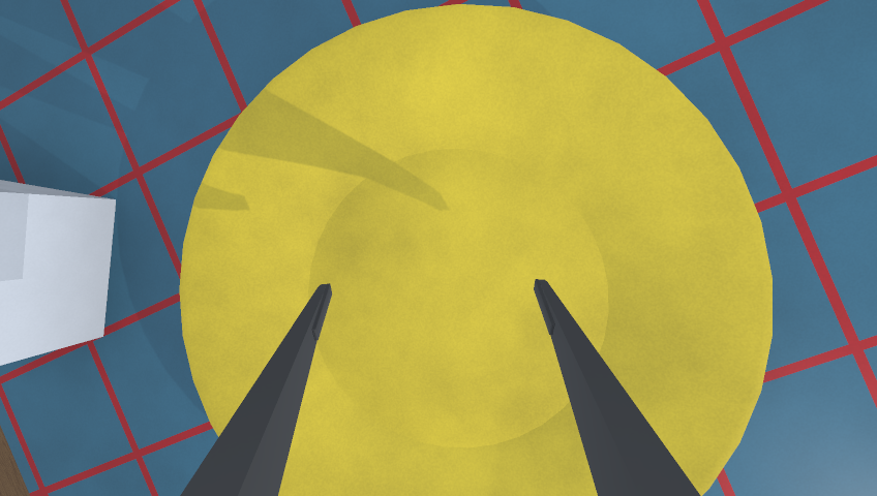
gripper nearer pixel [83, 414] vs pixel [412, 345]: pixel [412, 345]
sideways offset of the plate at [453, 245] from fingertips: right 0.8 centimeters
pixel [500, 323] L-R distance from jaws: right 2.6 centimeters
